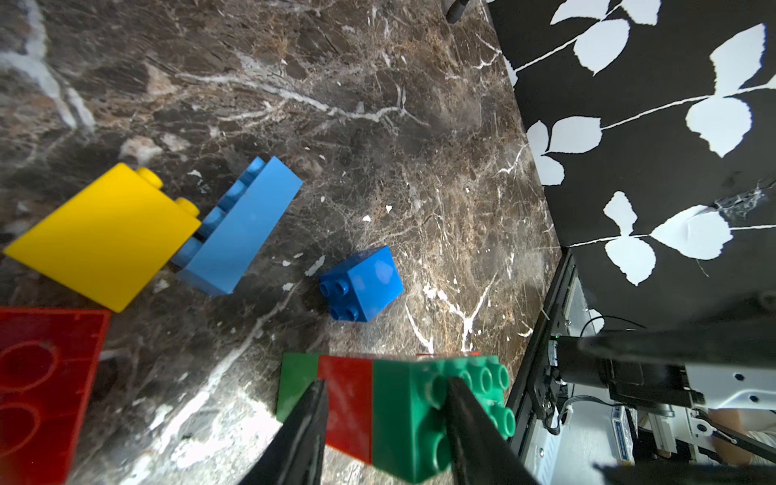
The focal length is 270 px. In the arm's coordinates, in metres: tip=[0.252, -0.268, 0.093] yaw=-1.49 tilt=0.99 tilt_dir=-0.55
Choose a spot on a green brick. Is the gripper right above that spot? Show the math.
Green brick: at (300, 364)
Going straight down, the gripper lands at: (381, 389)
Gap right in the image ≈ 0.000 m
Gap up in the image ≈ 0.001 m
Image right, in the arm's axes = (cos(yaw), sin(yaw)) = (cos(-1.49), sin(-1.49)) = (0.081, -0.997)
Image up, in the arm's axes = (-sin(yaw), cos(yaw)) = (0.997, 0.081)
Move = gap right × image right + gap up × image up = 0.000 × (0.081, -0.997) + 0.001 × (0.997, 0.081) = (0.001, 0.000) m
Target = tip + move = (0.252, -0.268) + (0.001, 0.000) = (0.253, -0.268) m
Length of the move = √(0.001² + 0.000²) = 0.001 m
Lined up (within 0.02 m)? 0.001 < 0.02, so yes
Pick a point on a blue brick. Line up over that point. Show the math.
Blue brick: at (214, 258)
Going straight down, the gripper lands at: (381, 389)
Gap right in the image ≈ -0.048 m
Gap up in the image ≈ 0.045 m
Image right, in the arm's axes = (cos(yaw), sin(yaw)) = (cos(-1.49), sin(-1.49)) = (0.081, -0.997)
Image up, in the arm's axes = (-sin(yaw), cos(yaw)) = (0.997, 0.081)
Move = gap right × image right + gap up × image up = -0.048 × (0.081, -0.997) + 0.045 × (0.997, 0.081) = (0.041, 0.052) m
Target = tip + move = (0.252, -0.268) + (0.041, 0.052) = (0.293, -0.216) m
Length of the move = √(0.041² + 0.052²) = 0.066 m
Already lined up (within 0.02 m)? 0.066 ≥ 0.02, so no
